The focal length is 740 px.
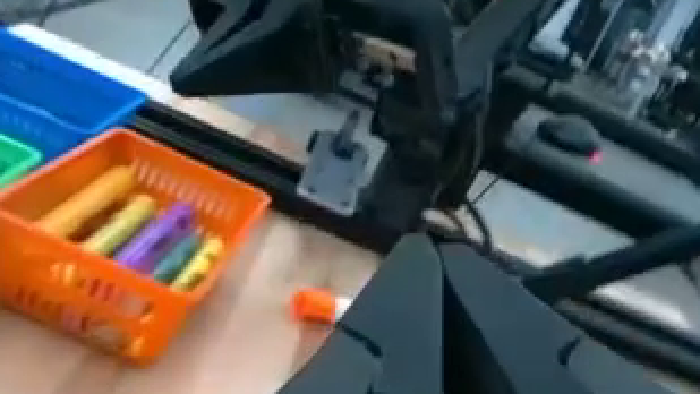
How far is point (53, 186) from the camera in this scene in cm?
41.0

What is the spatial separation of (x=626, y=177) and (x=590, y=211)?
0.306ft

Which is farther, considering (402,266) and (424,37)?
(424,37)

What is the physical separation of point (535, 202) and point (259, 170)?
1.458 ft

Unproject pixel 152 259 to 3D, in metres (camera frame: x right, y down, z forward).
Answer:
(-0.112, 0.035, 0.426)

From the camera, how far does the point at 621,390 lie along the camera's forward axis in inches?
2.52

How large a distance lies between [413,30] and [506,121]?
1.945 ft

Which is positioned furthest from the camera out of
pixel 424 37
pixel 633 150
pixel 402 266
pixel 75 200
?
pixel 633 150

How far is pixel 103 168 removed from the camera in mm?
468

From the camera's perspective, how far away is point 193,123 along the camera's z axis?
646 millimetres

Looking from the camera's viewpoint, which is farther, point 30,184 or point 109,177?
point 109,177

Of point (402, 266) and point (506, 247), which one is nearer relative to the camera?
point (402, 266)

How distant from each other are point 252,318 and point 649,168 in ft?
2.732

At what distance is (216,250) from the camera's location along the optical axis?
1.547 ft

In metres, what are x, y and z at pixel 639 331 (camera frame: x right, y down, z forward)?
(0.256, 0.118, 0.645)

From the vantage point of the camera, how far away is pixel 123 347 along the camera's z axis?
1.233ft

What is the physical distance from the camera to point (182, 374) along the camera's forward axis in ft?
1.283

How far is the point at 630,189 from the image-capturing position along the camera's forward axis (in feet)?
3.085

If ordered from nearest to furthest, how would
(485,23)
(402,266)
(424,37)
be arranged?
(402,266) < (424,37) < (485,23)

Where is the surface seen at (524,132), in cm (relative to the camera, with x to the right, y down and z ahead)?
(23.0, -8.6, 95.5)

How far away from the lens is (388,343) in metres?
0.073

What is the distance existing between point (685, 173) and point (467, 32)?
77.7 centimetres

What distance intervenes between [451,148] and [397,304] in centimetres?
51.4
